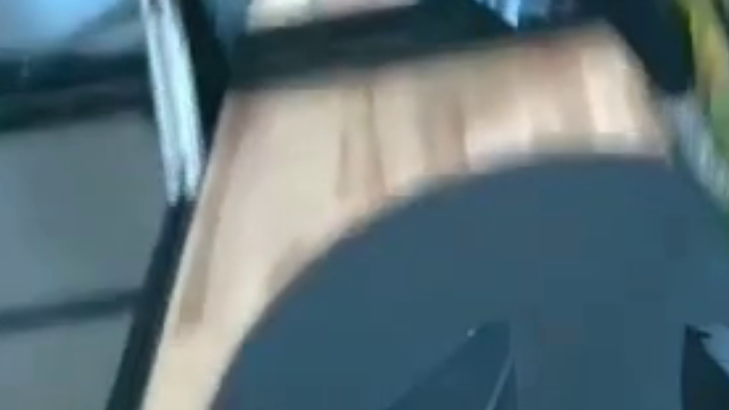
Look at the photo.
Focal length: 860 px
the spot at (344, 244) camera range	53 centimetres
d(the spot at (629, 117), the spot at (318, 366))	26 centimetres
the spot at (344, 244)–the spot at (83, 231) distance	19 centimetres
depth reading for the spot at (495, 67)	64 centimetres
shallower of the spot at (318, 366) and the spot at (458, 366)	the spot at (458, 366)
